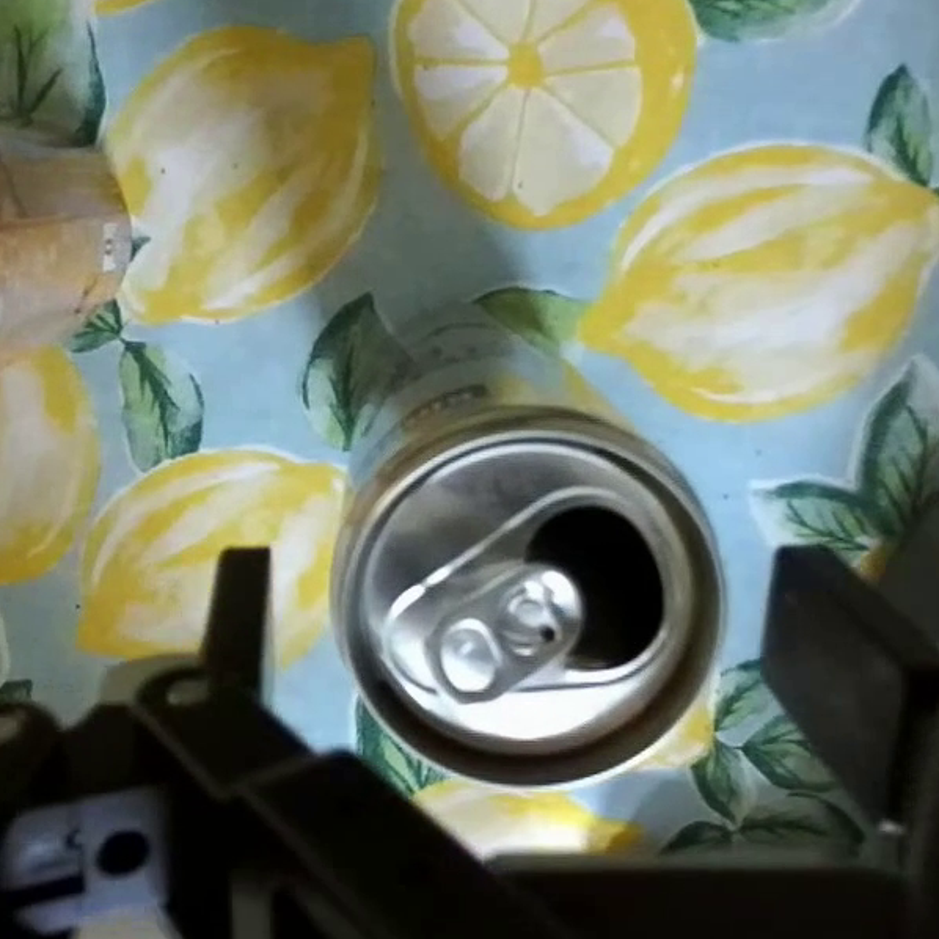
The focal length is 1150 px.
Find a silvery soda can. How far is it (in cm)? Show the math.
Location: (528, 566)
Endpoints: (351, 499), (718, 635)
Apparent span = sqrt((718 - 351)^2 + (635 - 499)^2) = 391 px
Real span ≈ 5.6 cm
Distance from the camera = focal length * real span / apparent span = 1150 * 5.6 / 391 = 16.5 cm
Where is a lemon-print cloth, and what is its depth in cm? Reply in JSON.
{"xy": [848, 160], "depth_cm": 29.1}
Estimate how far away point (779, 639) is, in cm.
15.7
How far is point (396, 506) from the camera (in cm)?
16.3
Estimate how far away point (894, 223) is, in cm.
29.4
